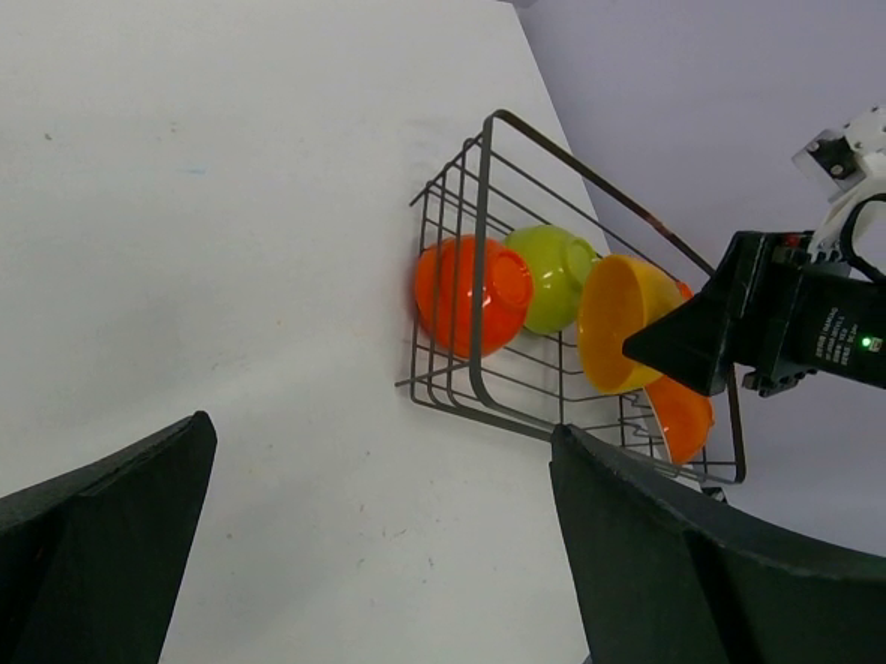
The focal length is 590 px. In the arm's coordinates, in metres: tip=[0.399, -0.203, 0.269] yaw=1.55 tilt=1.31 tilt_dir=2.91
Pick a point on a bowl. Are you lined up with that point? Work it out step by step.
Bowl: pixel (561, 258)
Where the gripper would land if it went straight down: (121, 509)
Error right in the picture ≈ 0.318 m
Error up in the picture ≈ 0.245 m
Picture right, in the arm's axes = (cos(yaw), sin(yaw)) = (cos(1.55), sin(1.55)) = (0.021, 1.000)
Picture up, in the arm's axes = (-sin(yaw), cos(yaw)) = (-1.000, 0.021)
Move = error right × picture right + error up × picture up = 0.318 × (0.021, 1.000) + 0.245 × (-1.000, 0.021) = (-0.238, 0.323) m
Goal = tip + move = (0.399, -0.203) + (-0.238, 0.323) = (0.161, 0.120) m
Distance to move = √((-0.238)² + 0.323²) = 0.401 m
Lined up (within 0.02 m)? 0.401 ≥ 0.02, so no
